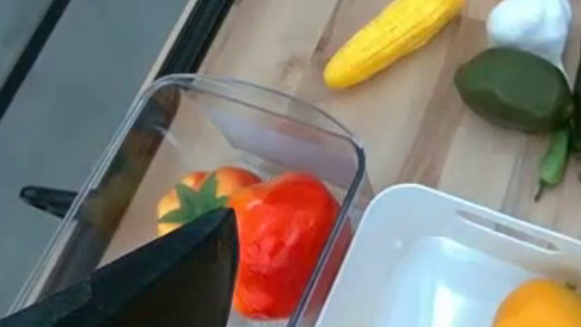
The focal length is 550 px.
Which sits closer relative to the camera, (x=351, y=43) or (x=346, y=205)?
(x=346, y=205)

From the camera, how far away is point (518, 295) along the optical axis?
0.282 metres

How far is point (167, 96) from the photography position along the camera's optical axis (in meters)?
0.361

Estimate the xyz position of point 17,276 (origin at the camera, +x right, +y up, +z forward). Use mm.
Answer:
(-698, -292, 1540)

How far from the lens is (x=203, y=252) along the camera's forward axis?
3.62 inches

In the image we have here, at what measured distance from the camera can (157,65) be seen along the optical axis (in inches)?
19.02

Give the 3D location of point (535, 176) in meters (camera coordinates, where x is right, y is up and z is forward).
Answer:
(0.160, -0.009, 0.343)

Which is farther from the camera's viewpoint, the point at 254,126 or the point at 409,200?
the point at 254,126

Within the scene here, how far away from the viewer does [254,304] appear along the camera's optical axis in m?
0.293

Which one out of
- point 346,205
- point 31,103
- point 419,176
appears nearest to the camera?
point 346,205

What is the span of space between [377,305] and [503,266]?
8.1cm

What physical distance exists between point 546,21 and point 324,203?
18.6 cm

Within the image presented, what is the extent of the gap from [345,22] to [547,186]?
0.670 ft

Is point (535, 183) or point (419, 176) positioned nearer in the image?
point (535, 183)

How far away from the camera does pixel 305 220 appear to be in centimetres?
28.9

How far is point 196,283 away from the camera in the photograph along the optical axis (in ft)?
0.294

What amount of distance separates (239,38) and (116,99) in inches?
49.19

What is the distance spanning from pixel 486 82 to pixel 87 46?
163.2 centimetres

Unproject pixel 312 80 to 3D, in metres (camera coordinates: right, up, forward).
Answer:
(0.019, 0.065, 0.432)

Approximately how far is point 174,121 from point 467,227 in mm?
260

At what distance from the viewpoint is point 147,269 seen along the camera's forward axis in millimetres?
82

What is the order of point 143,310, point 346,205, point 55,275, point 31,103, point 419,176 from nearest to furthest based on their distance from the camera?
point 143,310
point 346,205
point 419,176
point 55,275
point 31,103

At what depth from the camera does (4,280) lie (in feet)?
5.092
